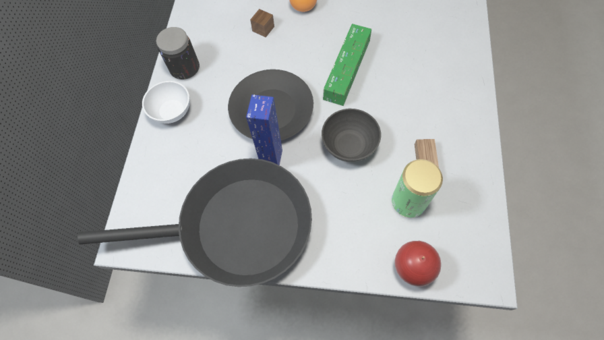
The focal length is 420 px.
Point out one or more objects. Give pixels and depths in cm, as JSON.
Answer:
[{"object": "bowl", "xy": [166, 102], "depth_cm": 91.5}, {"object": "jar", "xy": [177, 52], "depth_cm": 86.4}, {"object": "box", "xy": [265, 128], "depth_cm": 69.7}, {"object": "block", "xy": [262, 23], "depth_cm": 95.4}]

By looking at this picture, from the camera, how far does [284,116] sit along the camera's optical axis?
0.89 metres

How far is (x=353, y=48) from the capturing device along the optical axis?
912 mm

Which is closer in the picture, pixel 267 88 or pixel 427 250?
pixel 427 250

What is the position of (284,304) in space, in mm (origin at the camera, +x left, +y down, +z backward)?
(61, 458, -1435)

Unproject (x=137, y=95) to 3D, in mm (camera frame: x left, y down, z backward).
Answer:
(617, -280, -1585)

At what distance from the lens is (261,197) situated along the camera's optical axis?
32.10 inches

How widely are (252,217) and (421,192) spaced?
1.033ft

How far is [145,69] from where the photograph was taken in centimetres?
163.4

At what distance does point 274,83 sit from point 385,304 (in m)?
0.89

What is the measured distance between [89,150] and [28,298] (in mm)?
613

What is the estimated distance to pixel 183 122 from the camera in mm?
897

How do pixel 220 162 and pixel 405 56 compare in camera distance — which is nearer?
pixel 220 162

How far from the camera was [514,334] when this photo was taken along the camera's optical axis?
1372 millimetres

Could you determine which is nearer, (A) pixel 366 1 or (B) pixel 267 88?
(B) pixel 267 88

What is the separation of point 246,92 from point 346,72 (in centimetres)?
21.8

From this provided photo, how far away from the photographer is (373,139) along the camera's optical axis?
0.84 metres

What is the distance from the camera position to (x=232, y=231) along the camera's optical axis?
78.9cm
